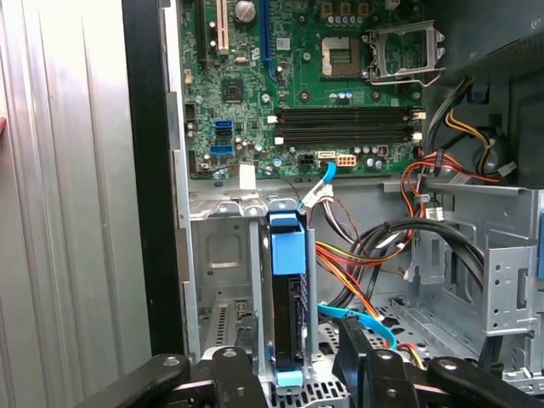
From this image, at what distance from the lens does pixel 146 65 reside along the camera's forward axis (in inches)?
6.93

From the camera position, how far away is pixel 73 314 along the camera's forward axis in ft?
1.169

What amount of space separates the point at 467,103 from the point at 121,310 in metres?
0.440

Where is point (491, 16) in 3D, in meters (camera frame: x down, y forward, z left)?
(-0.150, 0.260, -0.171)

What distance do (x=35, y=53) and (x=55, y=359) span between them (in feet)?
1.043

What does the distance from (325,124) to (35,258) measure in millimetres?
331

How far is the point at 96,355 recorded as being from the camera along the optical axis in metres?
0.363

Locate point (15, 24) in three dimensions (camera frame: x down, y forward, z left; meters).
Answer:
(-0.178, 0.323, 0.248)

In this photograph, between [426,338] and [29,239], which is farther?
[29,239]

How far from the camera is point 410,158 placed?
35.6 cm

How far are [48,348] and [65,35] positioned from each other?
32.4cm

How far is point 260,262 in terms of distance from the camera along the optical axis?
218 mm

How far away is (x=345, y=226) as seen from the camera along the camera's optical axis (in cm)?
33.9

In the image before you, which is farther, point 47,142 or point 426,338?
point 47,142

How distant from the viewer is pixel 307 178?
356 millimetres

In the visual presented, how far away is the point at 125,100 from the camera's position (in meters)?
0.340

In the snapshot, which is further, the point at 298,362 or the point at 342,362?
the point at 298,362

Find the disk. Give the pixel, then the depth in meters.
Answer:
[287,289], 0.218 meters
